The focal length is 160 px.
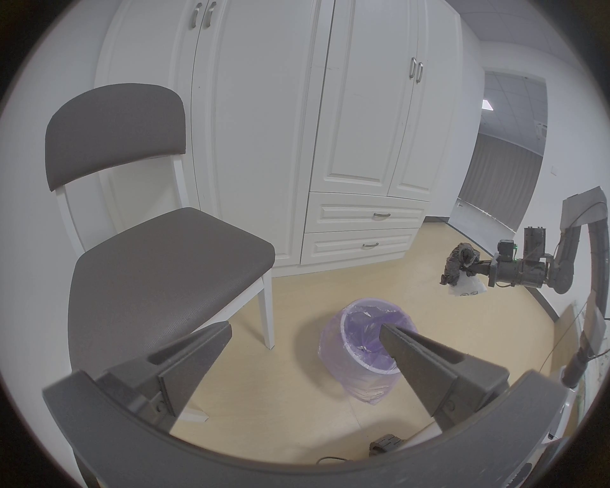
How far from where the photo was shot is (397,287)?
853 millimetres

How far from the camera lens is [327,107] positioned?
1.459ft

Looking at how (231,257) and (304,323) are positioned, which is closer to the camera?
(231,257)

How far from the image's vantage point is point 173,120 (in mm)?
296

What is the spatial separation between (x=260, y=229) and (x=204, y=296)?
46.6 centimetres

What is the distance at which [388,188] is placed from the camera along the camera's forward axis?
2.302ft

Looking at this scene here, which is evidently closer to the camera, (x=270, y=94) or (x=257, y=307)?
(x=270, y=94)

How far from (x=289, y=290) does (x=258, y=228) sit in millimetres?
334

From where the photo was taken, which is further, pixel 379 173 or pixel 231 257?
pixel 379 173

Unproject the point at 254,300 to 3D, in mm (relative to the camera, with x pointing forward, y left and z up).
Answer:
(698, 227, -250)

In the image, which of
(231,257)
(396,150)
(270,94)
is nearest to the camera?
(231,257)

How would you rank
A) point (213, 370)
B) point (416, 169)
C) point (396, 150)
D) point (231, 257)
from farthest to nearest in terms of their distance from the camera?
point (416, 169) > point (396, 150) > point (213, 370) > point (231, 257)

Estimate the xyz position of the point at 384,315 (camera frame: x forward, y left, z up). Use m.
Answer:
(0.452, -0.245, -0.216)

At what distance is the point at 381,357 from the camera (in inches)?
12.77

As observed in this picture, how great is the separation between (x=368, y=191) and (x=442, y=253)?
119.5cm

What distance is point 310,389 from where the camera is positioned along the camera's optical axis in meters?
0.421

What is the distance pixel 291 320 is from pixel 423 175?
3.175 ft

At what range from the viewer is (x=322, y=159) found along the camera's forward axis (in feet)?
1.803

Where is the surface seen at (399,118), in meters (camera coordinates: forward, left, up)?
(0.515, -0.390, 0.522)

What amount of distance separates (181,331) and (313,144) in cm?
59.7

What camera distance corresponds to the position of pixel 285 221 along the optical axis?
65.2 centimetres

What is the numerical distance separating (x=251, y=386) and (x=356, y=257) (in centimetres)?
78.9

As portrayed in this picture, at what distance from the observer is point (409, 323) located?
0.400 meters
